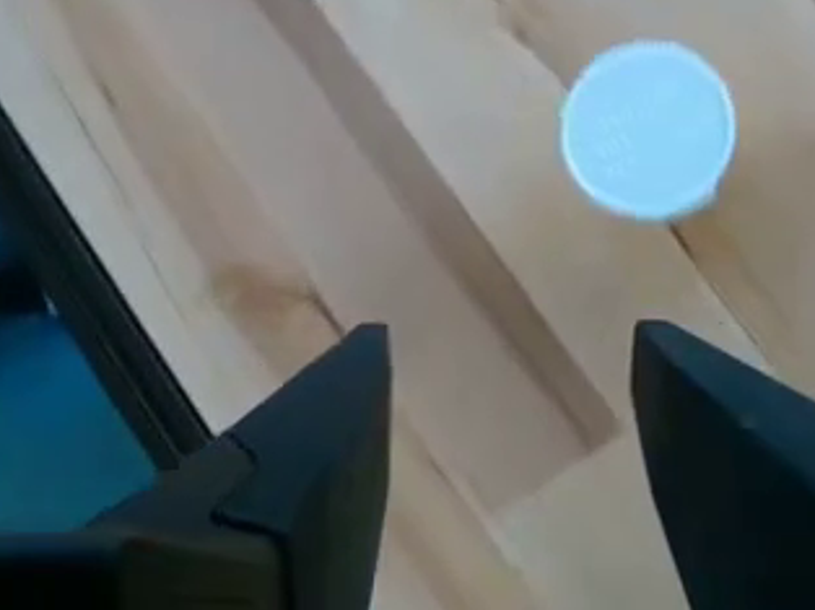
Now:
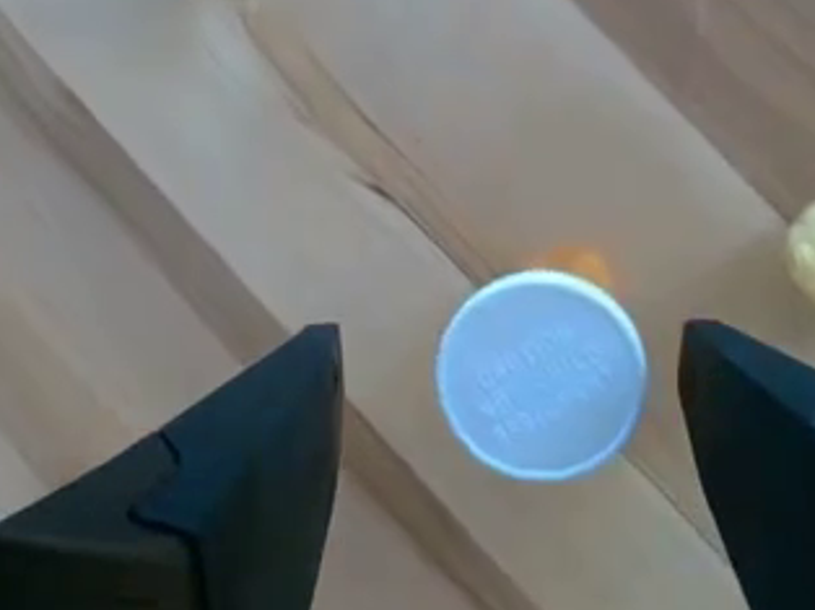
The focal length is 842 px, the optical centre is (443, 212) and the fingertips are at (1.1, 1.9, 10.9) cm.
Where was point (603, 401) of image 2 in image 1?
[700, 145]
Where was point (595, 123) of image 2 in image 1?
out of view
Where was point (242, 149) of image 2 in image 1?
out of view
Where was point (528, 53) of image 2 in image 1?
out of view
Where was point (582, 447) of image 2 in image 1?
[678, 188]
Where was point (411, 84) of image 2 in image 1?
out of view
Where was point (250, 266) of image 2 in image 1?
[401, 92]
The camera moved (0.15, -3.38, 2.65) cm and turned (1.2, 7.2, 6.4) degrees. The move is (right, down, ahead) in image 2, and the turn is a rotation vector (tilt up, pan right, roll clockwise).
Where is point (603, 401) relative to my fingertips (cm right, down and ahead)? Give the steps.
In image 1: (700, 145)
Lens distortion: small
Corrected for the turn = (700, 145) rotated by (-1.2, -7.2, -6.4) degrees = (580, 143)
Shift in y = 143 - 401 = -258 px
Pixels from centre = 143 - 212 = -69 px
Depth = (focal length * move down - pixels from centre * move ahead) / shift = (842 * (-3.38) - (-69) * 2.65) / (-258) = (-2845.96 - (-182.85)) / (-258) = -2663.11 / (-258) = 10.3 cm
Right of the camera = (x - centre x) * depth / focal length = (603 - 443) * 10.3 / 842 = 2.0 cm
Down from the camera = (y - centre y) * depth / focal length = (401 - 212) * 10.3 / 842 = 2.3 cm
Offset = (right, down, depth) - fingertips = (2.0, 2.3, 10.3) - (1.1, 1.9, 10.9) = (0.9, 0.4, -0.6) cm
Between the fingers? yes
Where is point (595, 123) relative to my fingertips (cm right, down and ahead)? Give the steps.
In image 1: out of view, so can't triangulate
Depth ≈ 16.5 cm
Right of the camera = (x - centre x) * depth / focal length = (595 - 443) * 16.5 / 842 = 3.0 cm
Down from the camera = (y - centre y) * depth / focal length = (123 - 212) * 16.5 / 842 = -1.7 cm
Offset = (right, down, depth) - fingertips = (3.0, -1.7, 16.5) - (1.1, 1.9, 10.9) = (1.9, -3.6, 5.6) cm
Between the fingers? no
